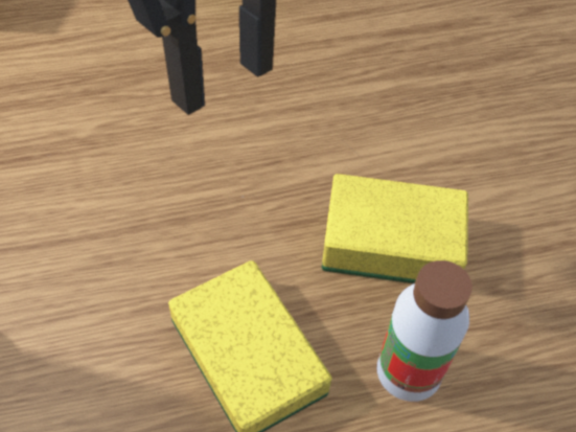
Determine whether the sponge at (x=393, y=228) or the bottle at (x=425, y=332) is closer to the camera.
The bottle
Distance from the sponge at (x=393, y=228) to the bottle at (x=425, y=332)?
4.6 inches
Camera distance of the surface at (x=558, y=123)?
26.4 inches
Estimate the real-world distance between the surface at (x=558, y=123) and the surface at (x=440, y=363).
10.9 inches
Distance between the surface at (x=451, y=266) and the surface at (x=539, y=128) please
10.3 inches
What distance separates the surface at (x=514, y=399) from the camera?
21.1 inches
